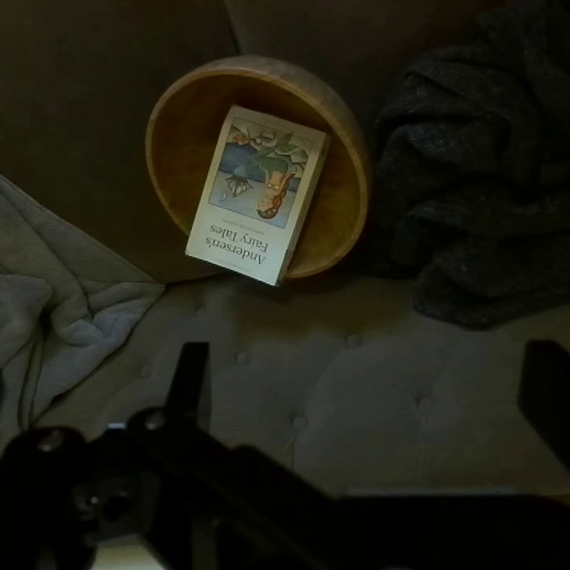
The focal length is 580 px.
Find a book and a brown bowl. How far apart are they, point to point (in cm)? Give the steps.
Book: at (258, 190), depth ≈ 70.9 cm
Brown bowl: at (183, 142), depth ≈ 72.3 cm
Offset across the image ≈ 11.2 cm
Depth offset = 72.3 − 70.9 = 1.4 cm
Distance = √(offset across the image² + depth offset²) = √(11.2² + 1.4²) = 11.3 cm
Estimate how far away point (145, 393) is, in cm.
86.5
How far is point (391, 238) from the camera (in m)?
0.72
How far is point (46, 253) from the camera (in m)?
0.91
